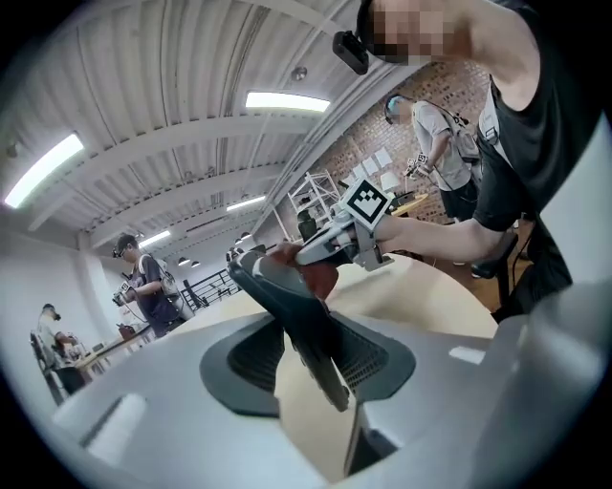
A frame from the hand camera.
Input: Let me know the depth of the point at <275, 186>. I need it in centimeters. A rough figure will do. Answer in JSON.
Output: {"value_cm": 430}
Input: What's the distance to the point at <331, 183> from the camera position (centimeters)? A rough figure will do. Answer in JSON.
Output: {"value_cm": 323}
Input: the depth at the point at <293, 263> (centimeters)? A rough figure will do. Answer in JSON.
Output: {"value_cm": 24}
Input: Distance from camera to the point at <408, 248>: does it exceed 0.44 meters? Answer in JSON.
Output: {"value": false}
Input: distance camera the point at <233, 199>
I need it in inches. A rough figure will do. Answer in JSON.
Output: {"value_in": 174}
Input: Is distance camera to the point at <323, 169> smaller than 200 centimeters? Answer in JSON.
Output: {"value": false}
